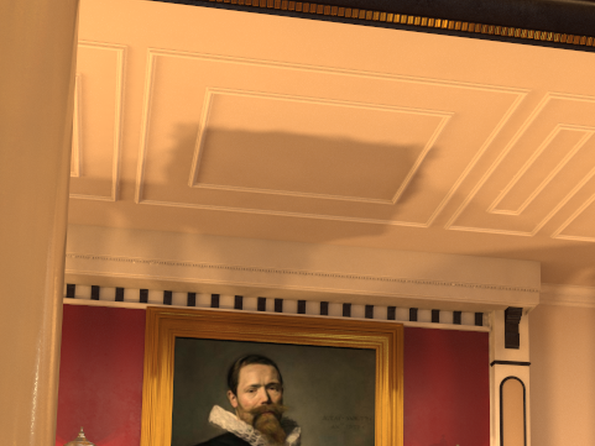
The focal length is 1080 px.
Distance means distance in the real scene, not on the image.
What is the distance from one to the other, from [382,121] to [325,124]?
16.8 inches

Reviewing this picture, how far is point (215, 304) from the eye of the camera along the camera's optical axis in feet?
34.8

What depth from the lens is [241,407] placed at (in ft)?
33.5

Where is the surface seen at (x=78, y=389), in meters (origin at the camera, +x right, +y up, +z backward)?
(-2.04, -1.52, -9.99)

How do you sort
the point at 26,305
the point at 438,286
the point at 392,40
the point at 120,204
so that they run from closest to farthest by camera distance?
the point at 26,305
the point at 392,40
the point at 120,204
the point at 438,286

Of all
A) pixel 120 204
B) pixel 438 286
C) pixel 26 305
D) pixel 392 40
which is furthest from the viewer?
pixel 438 286

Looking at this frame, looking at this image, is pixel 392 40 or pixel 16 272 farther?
pixel 392 40

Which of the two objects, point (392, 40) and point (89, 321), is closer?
point (392, 40)

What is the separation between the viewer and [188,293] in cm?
1058

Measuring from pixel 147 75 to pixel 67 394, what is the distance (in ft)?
11.2

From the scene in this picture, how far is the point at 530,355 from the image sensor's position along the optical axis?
36.9 feet

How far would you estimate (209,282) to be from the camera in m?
10.3

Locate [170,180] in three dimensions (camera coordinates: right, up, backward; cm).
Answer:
(-109, 33, -942)

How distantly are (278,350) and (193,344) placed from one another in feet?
2.72

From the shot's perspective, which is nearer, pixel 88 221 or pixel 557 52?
pixel 557 52

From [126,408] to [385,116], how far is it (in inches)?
144

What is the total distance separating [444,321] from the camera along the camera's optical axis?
36.1 ft

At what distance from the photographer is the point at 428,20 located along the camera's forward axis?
22.1ft

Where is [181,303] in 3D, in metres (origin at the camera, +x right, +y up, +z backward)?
(-1.13, -0.76, -10.56)

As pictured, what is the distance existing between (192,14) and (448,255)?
4.37m

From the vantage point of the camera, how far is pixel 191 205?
9.82 meters

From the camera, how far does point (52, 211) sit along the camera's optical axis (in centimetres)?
206

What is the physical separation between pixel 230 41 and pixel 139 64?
2.28ft
